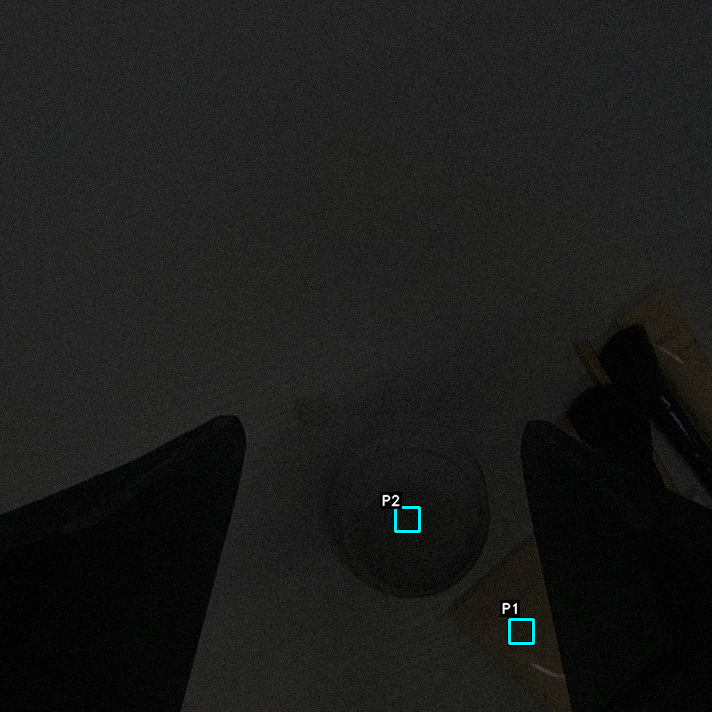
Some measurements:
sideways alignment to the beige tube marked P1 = right by 2.2 inches
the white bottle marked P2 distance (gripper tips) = 1.7 inches
